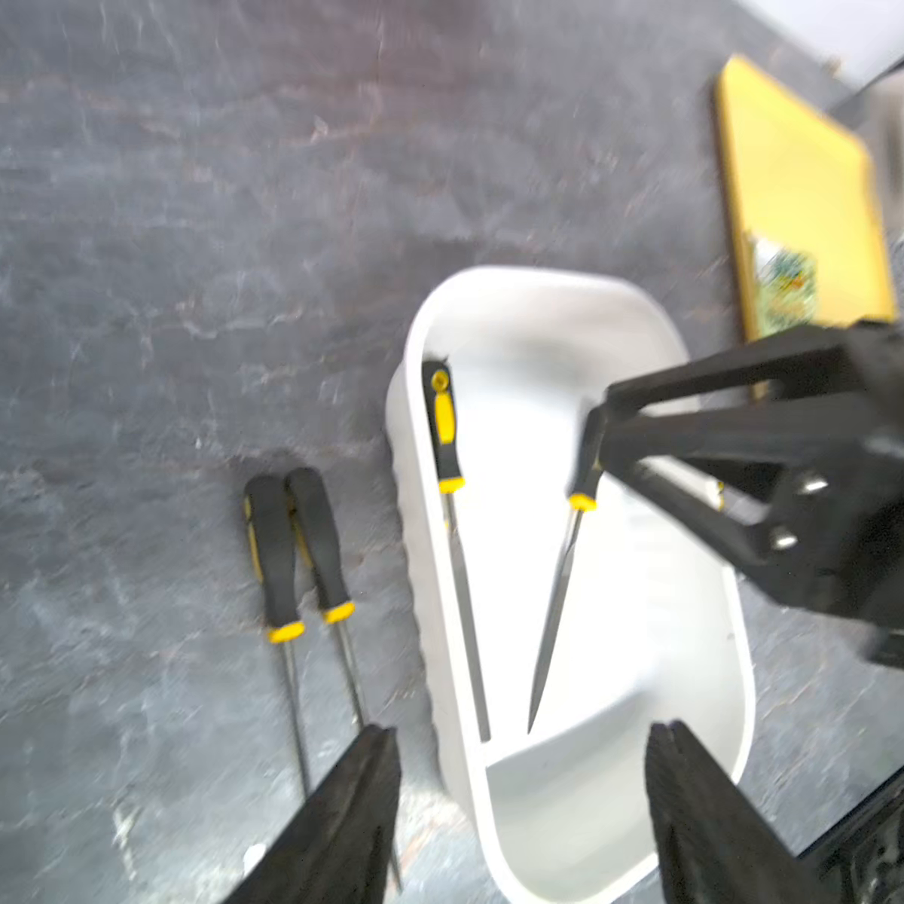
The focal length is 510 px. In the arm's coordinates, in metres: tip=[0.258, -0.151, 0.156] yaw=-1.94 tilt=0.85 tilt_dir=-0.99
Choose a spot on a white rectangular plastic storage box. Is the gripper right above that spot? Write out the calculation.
White rectangular plastic storage box: at (539, 337)
Spot straight below the gripper: (330, 643)
Offset right in the picture ≈ 0.098 m
Offset up in the picture ≈ 0.147 m
Picture right, in the arm's axes = (cos(yaw), sin(yaw)) = (cos(-1.94), sin(-1.94)) = (-0.361, -0.933)
Picture up, in the arm's axes = (-sin(yaw), cos(yaw)) = (0.933, -0.361)
Move = offset right · picture right + offset up · picture up = 0.098 · (-0.361, -0.933) + 0.147 · (0.933, -0.361) = (0.102, -0.145) m
New position = tip + move = (0.258, -0.151) + (0.102, -0.145) = (0.360, -0.296) m
Length of the move = √(0.102² + (-0.145)²) = 0.177 m
Lined up (within 0.02 m)? 0.177 ≥ 0.02, so no
